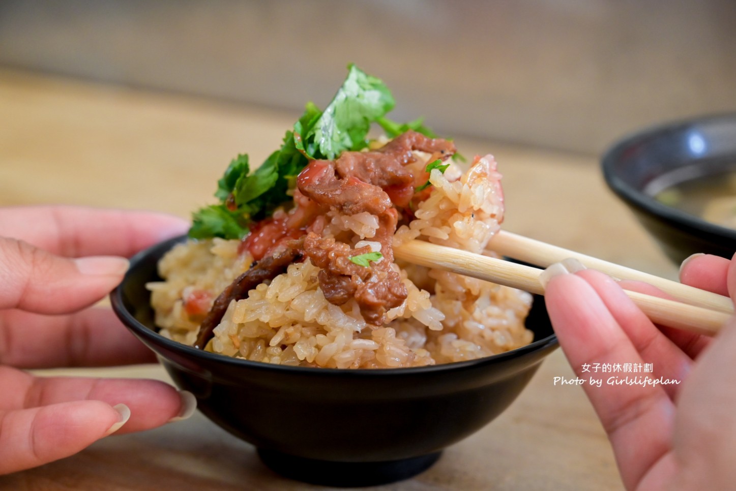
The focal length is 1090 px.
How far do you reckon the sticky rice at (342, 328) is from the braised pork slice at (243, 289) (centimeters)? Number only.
3.1
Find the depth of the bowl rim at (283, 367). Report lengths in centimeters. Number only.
24.9
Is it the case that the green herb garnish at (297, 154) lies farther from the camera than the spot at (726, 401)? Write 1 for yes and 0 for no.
1
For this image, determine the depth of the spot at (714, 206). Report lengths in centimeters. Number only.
42.2
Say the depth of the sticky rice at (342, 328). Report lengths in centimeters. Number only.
26.3
